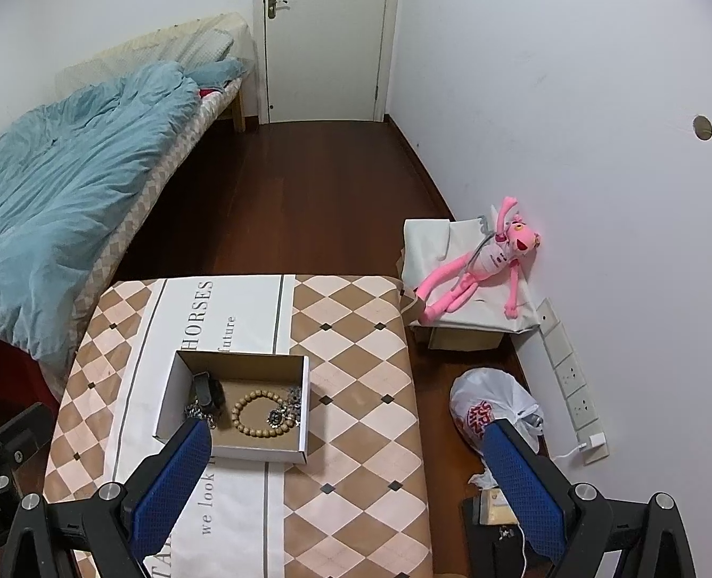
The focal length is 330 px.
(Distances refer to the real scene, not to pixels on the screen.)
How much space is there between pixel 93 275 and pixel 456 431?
3.246 feet

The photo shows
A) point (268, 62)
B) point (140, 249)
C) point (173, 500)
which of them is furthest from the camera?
point (268, 62)

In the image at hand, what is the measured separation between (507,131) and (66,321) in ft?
4.030

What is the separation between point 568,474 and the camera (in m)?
0.602

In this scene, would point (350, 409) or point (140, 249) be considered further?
point (140, 249)

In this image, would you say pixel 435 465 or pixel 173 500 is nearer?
pixel 173 500

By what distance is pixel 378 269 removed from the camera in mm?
1237

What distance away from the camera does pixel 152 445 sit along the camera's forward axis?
34.2cm

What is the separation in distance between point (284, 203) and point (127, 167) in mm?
854

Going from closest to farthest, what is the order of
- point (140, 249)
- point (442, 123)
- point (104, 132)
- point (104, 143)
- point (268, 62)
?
point (104, 143), point (104, 132), point (140, 249), point (442, 123), point (268, 62)

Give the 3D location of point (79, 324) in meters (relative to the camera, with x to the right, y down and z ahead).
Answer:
(-0.565, 0.053, 0.493)

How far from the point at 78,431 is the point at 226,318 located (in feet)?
1.030

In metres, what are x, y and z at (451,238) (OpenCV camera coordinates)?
(0.312, -0.171, 1.039)

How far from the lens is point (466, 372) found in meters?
0.877

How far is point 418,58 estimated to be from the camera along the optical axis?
4.867 feet

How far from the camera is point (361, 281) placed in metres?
0.562

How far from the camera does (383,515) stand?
1.045 feet

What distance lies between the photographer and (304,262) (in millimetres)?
1228

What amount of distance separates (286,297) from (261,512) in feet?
1.080

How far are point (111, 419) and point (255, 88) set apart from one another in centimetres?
231.6

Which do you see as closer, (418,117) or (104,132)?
(104,132)

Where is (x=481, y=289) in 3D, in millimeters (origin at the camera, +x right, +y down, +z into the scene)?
(368, -5, 922)

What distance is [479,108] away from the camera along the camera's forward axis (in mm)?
1005
